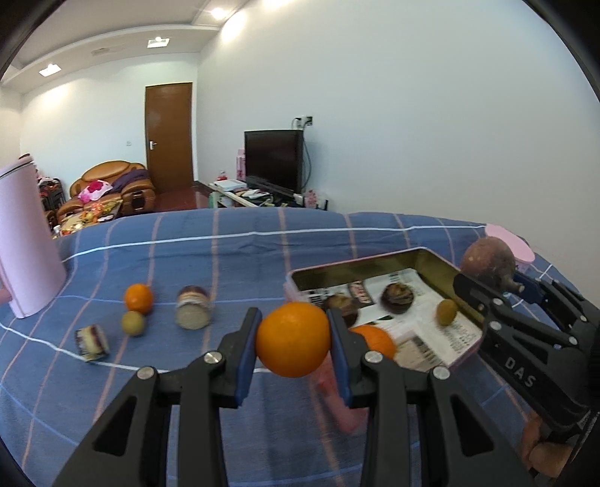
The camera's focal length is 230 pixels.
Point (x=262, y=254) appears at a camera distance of 0.3 metres.
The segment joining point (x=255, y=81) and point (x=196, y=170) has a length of 2.5 metres.
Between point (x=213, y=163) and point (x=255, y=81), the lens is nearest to point (x=255, y=81).
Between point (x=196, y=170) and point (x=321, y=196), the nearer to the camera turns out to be point (x=321, y=196).
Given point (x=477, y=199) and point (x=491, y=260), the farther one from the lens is point (x=477, y=199).
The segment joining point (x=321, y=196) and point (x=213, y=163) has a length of 2.3 metres.
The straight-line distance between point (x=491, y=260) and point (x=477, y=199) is 1.0 metres.
